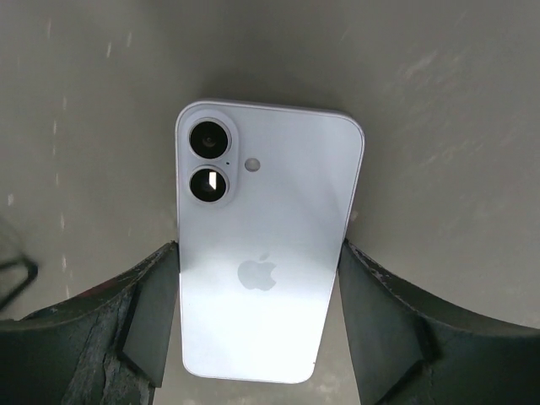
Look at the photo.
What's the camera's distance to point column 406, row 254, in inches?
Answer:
Point column 406, row 254 sits about 5.8 in away.
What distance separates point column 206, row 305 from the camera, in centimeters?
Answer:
Estimated at 15.6 cm.
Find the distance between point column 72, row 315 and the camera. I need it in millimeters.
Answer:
Roughly 72 mm from the viewpoint.
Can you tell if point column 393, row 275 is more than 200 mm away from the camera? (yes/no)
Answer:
No
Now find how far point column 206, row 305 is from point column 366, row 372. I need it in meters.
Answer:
Close to 0.079 m.
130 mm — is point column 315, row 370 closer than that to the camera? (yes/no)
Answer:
No
